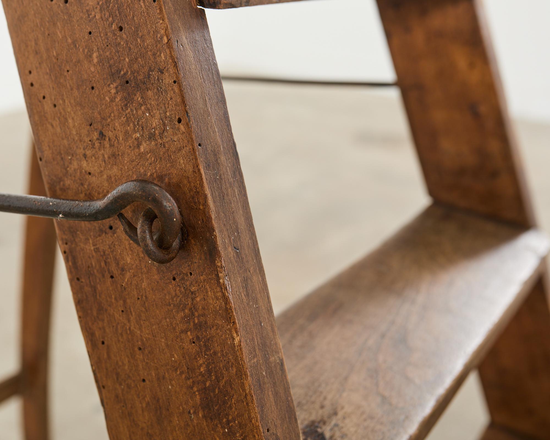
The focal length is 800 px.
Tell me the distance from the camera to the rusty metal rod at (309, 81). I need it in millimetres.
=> 682
